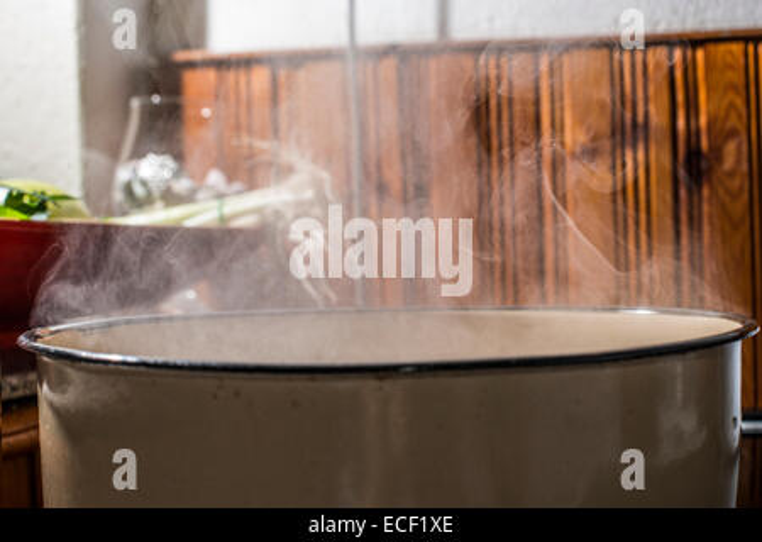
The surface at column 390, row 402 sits 45.4 centimetres from the camera.
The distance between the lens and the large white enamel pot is 45.5 centimetres.
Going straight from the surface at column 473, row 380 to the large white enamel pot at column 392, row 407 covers 3.4 centimetres.
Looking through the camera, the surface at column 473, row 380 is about 45.5 centimetres away.
